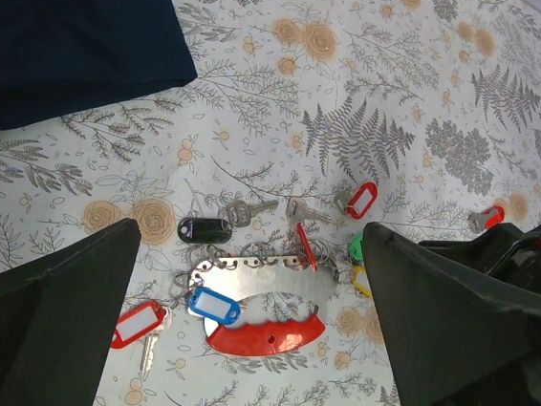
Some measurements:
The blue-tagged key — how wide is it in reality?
Around 2.0 centimeters.
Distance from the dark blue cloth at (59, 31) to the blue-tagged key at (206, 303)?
Around 24.3 centimeters.
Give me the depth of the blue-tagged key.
Around 31.4 centimeters.
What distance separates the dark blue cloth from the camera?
Around 27.4 centimeters.
